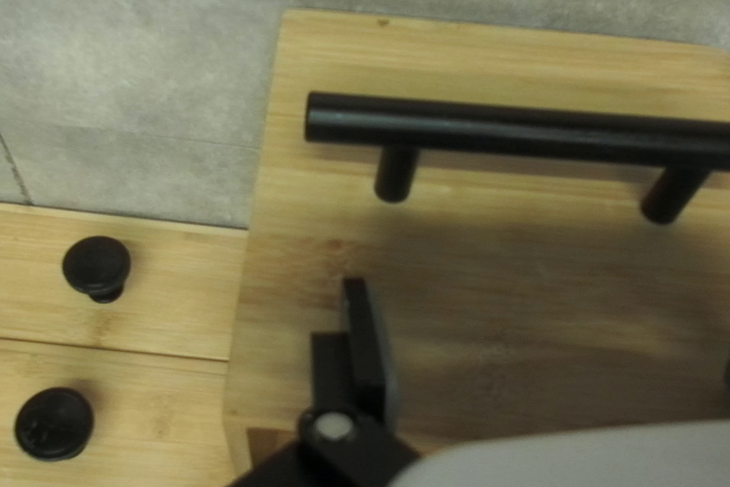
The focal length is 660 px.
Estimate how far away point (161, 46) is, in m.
0.25
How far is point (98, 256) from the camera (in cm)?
30.7
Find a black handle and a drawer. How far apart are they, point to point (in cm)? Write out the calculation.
Black handle: pixel (98, 263), depth ≈ 30.6 cm
Drawer: pixel (4, 297), depth ≈ 31.8 cm
Gap across the image ≈ 5.2 cm
Depth gap = 31.8 − 30.6 = 1.2 cm
Distance = √(gap across the image² + depth gap²) = √(5.2² + 1.2²) = 5.3 cm
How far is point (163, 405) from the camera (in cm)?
30.1
